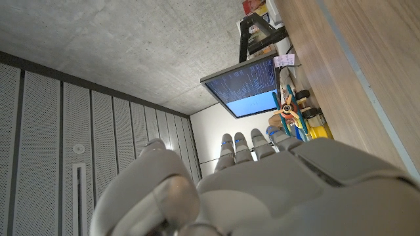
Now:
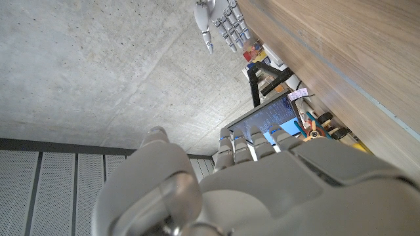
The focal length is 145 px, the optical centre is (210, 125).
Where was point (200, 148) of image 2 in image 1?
[178, 104]
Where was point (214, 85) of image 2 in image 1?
[203, 33]
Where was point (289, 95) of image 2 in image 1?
[275, 59]
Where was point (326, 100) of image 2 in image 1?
[309, 70]
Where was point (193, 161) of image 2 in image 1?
[169, 116]
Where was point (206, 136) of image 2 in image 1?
[186, 92]
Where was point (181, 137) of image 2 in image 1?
[158, 87]
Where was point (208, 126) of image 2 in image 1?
[190, 82]
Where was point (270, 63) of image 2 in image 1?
[267, 21]
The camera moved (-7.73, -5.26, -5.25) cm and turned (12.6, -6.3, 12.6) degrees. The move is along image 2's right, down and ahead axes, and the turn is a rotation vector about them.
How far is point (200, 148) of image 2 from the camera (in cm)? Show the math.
Match in image 1: (178, 104)
Lens distortion: small
With the camera's turn undone = (178, 104) rotated by (-12.6, 6.3, -12.6) degrees = (194, 142)
Shift in x = 194 - 200 = -6 px, too small to triangulate
Depth ≈ 233.5 cm
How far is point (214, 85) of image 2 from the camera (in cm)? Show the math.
Match in image 1: (203, 33)
Lens distortion: small, but non-square pixels can throw off triangulation
Depth ≈ 136.8 cm
